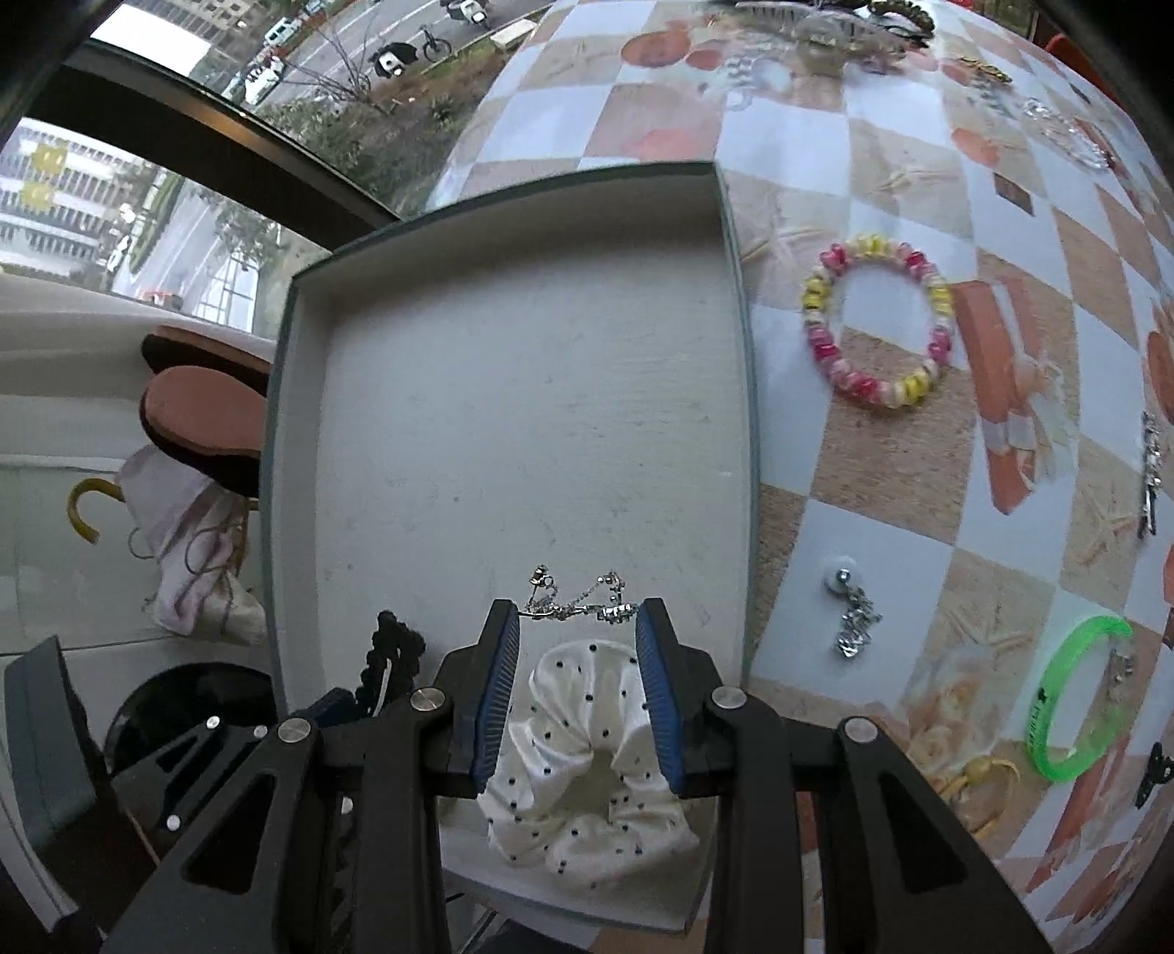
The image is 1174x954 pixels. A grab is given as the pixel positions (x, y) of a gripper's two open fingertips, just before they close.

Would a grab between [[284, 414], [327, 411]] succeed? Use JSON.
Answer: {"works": true}

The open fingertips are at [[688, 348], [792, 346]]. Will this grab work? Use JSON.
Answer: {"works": true}

